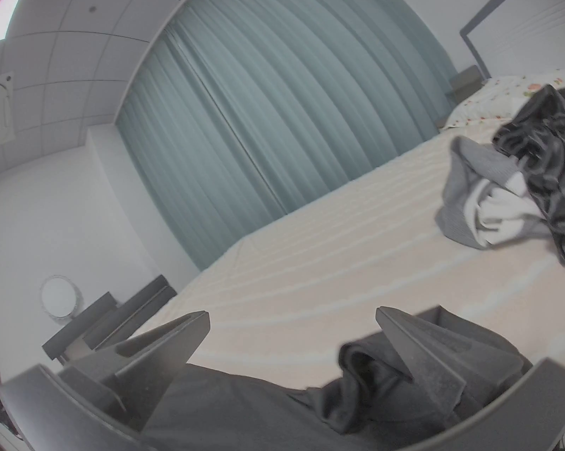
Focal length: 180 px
The surface at (213, 209): less than 4.6 metres from camera?
Yes

how much farther is the surface at (357, 174) compared to the surface at (398, 168)
0.59 metres

From where this photo was taken, how far away is the surface at (404, 257)?
0.23 metres

How far is the surface at (163, 288) from me, looking through this camera?
1.90 metres

From this vantage point, how far off is the surface at (386, 237)?
0.31 metres

How far are the surface at (223, 226) and the surface at (357, 174) from each other?
1.38 metres

In this picture, how far from the camera is the surface at (223, 226)?
1.88 metres

What distance separates the surface at (404, 257) from the surface at (163, 288)?
2.42 metres

